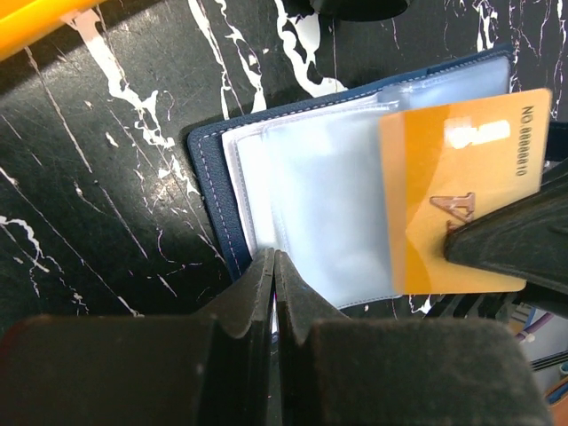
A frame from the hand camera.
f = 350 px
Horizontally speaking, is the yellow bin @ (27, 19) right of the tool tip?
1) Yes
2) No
2) No
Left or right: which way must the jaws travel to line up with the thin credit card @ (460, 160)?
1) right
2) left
1) right
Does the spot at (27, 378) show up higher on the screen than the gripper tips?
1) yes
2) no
2) no
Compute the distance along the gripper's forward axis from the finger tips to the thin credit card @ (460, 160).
0.5 in.
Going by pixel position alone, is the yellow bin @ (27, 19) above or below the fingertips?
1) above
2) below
1) above
